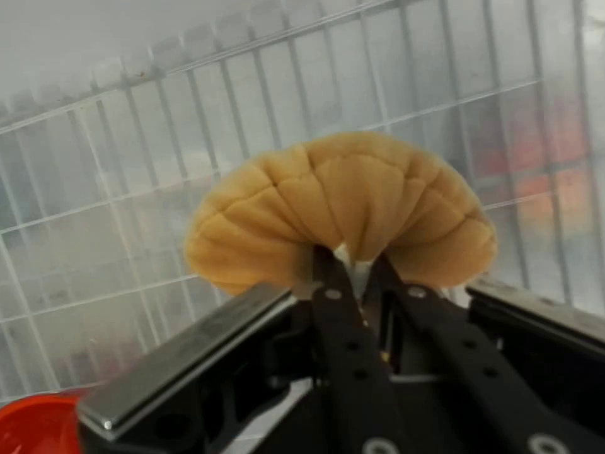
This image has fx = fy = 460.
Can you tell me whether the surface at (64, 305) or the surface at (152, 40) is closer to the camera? The surface at (152, 40).
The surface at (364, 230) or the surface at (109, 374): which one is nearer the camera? The surface at (364, 230).
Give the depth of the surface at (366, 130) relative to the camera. Approx. 0.261 m.
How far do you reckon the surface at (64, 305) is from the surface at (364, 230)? Approx. 0.245 m.
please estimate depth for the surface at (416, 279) Approx. 0.162 m.
